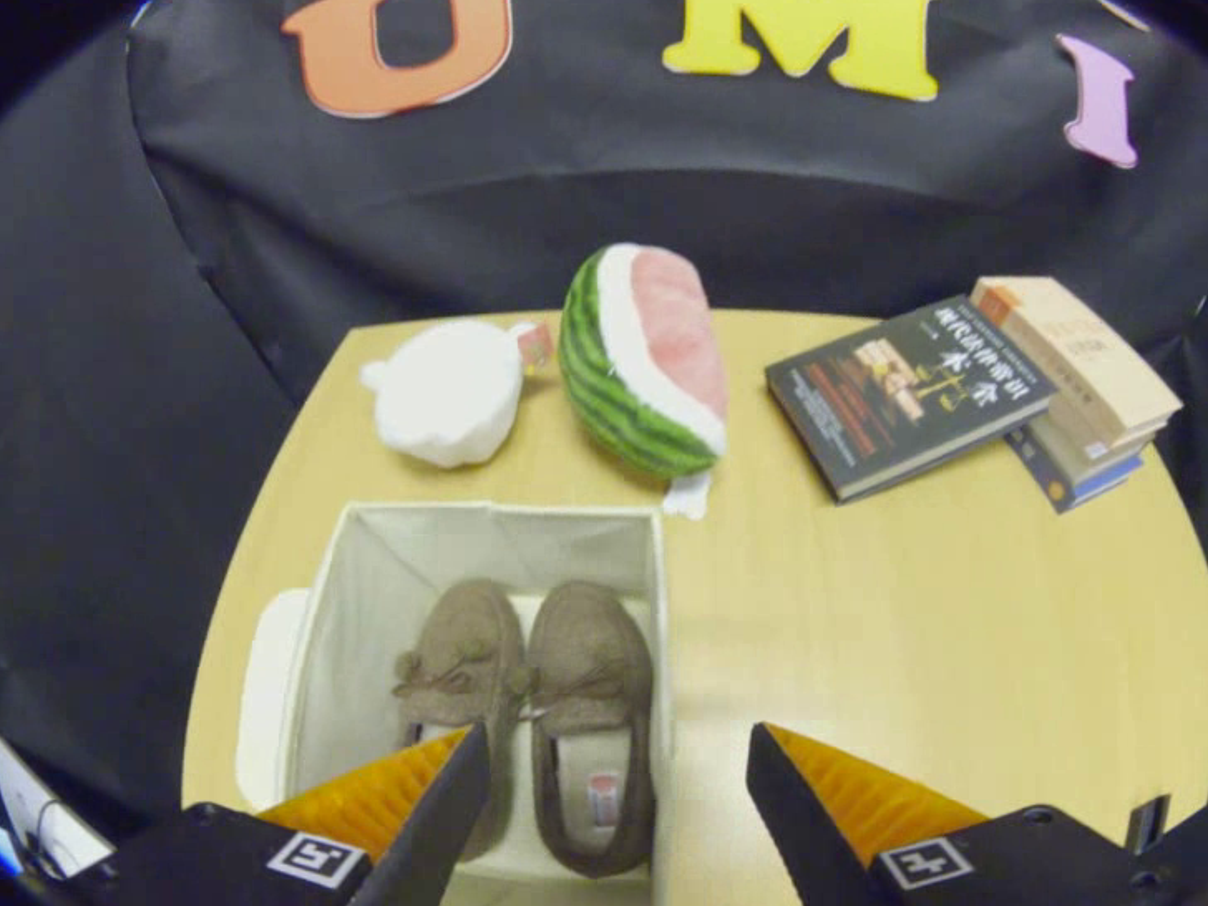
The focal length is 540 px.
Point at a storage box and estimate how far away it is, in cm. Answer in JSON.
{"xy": [405, 546], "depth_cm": 33.3}
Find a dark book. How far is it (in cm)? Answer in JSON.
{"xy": [923, 384], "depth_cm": 46.0}
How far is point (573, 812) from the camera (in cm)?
30.7
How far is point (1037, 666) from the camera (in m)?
0.36
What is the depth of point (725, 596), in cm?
42.5
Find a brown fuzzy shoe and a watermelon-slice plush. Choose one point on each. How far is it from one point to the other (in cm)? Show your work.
Brown fuzzy shoe: at (458, 666), depth ~ 30.7 cm
Watermelon-slice plush: at (642, 367), depth ~ 41.3 cm
Gap in the image plane ~ 26.6 cm
Depth gap = 41.3 - 30.7 = 10.6 cm
Distance = sqrt(gap in the image plane**2 + depth gap**2) = sqrt(26.6**2 + 10.6**2) = 28.6 cm
